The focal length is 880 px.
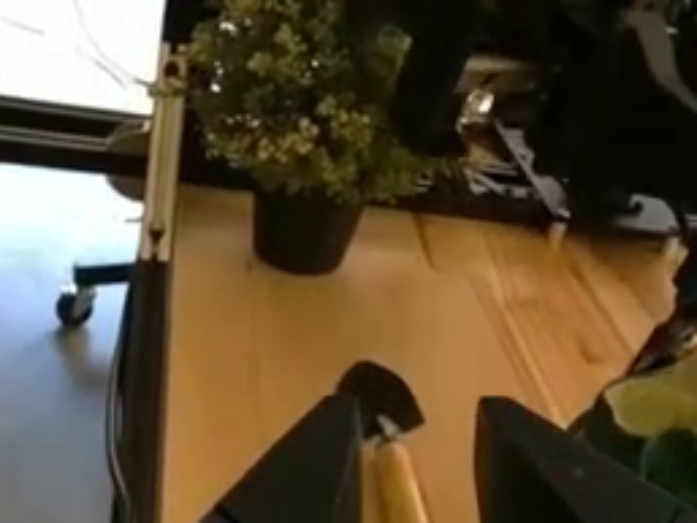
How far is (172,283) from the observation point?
0.554m

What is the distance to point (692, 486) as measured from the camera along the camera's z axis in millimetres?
279

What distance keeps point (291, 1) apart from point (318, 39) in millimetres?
29

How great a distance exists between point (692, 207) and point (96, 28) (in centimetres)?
306.2

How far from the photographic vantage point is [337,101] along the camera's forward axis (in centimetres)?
48.0

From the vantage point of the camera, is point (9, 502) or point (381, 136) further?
point (9, 502)

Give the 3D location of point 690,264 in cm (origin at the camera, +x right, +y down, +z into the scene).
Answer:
(11.8, 0.1, 30.3)

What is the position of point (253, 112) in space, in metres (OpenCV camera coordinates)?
(-0.052, -0.082, 0.485)

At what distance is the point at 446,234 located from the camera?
682 millimetres

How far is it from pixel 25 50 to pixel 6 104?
2.324 metres

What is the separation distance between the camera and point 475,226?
705 millimetres

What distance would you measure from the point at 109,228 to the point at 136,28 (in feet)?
4.472

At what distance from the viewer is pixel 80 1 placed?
10.635 ft

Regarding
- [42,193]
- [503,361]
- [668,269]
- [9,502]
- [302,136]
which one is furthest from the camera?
[42,193]

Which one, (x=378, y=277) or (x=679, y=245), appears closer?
(x=378, y=277)

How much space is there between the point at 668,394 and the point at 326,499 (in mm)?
276

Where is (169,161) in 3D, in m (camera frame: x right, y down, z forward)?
(-0.119, -0.067, 0.586)

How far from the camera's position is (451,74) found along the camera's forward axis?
257mm

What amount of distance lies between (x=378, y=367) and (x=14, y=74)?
2405 mm

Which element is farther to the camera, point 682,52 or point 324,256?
point 324,256

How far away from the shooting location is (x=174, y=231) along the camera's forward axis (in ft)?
1.981

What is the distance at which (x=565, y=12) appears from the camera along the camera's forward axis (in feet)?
0.893

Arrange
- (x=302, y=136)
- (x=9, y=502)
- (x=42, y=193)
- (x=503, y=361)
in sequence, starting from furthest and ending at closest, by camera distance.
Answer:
1. (x=42, y=193)
2. (x=9, y=502)
3. (x=503, y=361)
4. (x=302, y=136)
